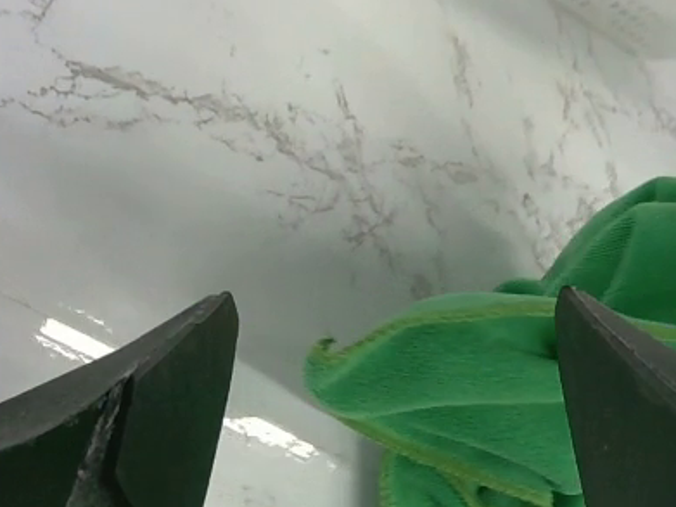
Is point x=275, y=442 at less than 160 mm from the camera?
No.

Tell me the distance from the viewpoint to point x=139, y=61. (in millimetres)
240 mm.

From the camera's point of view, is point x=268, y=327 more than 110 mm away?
Yes.

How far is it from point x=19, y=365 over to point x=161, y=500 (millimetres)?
113 mm.

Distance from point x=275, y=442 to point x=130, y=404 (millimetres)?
156 mm.

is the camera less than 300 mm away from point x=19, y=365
Yes.

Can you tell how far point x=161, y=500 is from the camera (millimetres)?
108 mm.

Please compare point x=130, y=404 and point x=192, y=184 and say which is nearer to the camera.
Point x=130, y=404.

